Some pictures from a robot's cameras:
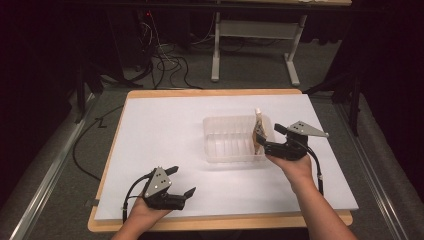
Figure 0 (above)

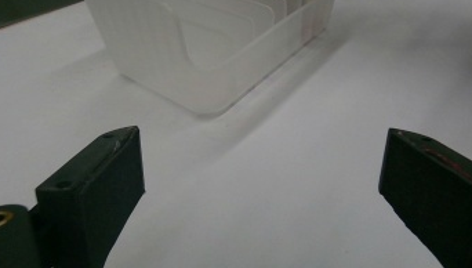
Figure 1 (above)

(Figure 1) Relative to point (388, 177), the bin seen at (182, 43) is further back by 10.1cm.
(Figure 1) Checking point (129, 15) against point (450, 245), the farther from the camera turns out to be point (129, 15).
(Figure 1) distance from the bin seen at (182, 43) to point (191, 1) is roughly 17.1cm
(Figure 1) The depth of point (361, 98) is 25.8cm.
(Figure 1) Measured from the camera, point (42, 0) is 152.7cm away.
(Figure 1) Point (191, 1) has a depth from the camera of 34.0cm.
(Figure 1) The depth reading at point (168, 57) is 21.5cm.
